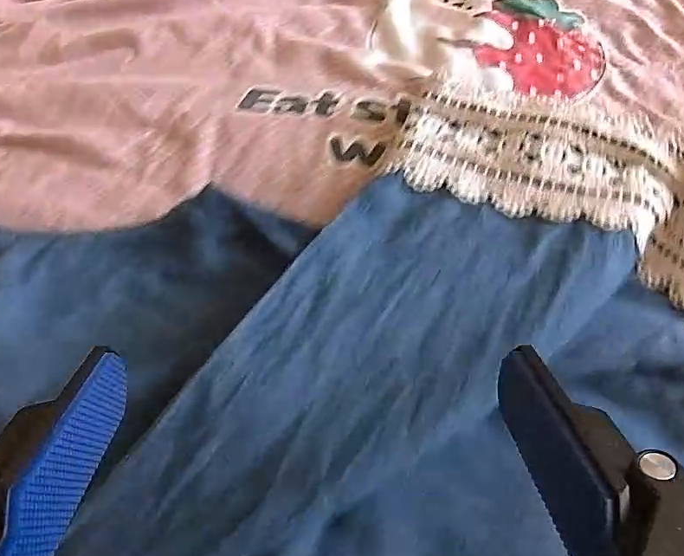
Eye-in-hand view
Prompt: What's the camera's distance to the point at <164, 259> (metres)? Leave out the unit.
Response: 0.211

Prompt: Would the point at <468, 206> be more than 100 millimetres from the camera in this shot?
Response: yes

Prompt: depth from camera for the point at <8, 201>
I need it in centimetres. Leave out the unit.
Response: 26.1

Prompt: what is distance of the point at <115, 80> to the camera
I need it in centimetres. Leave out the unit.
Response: 30.0

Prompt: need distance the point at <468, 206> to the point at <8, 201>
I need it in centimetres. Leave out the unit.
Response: 24.8

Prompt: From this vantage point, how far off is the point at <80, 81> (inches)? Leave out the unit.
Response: 12.1

